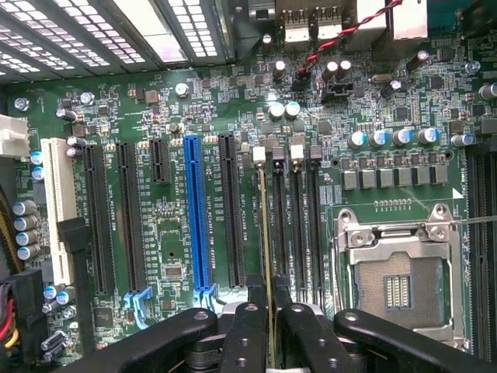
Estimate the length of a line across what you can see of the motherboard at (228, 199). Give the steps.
True size ≈ 26.3 cm
Edges: (35, 206), (466, 192)
Size in pixels = √((466 − 35)² + (206 − 192)²) = 431 px
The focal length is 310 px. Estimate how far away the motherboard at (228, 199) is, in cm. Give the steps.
Depth = focal length × true size / size in pixels = 310 × 26.3 / 431 = 18.9 cm
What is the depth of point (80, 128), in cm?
18.7
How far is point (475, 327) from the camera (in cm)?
18.2
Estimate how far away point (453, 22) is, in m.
0.17
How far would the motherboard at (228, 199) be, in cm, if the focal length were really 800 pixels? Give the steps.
Depth = focal length × true size / size in pixels = 800 × 26.3 / 431 = 48.8 cm
